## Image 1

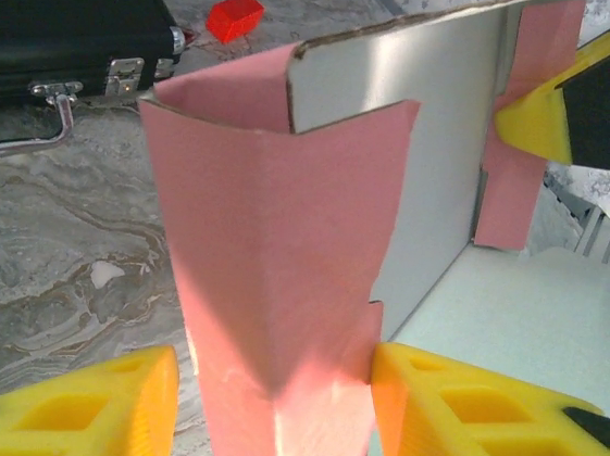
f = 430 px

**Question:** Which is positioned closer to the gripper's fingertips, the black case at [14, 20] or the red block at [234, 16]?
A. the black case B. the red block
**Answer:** A. the black case

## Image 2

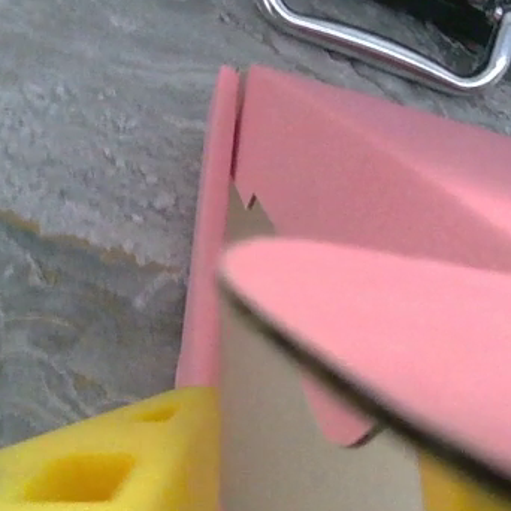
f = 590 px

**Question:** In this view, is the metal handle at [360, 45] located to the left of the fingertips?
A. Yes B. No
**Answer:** B. No

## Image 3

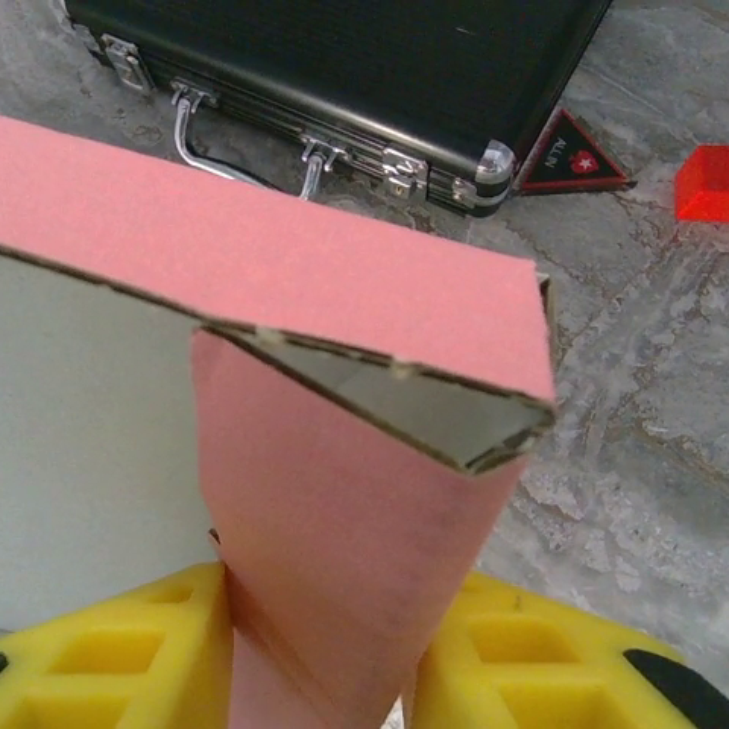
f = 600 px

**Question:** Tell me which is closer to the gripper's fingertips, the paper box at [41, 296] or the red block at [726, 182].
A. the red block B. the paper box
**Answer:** B. the paper box

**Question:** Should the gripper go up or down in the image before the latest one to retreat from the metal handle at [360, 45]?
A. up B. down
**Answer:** B. down

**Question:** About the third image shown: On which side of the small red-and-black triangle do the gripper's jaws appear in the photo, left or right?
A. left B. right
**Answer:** A. left

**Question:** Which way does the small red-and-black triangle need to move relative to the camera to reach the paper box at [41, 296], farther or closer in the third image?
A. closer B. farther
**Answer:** A. closer

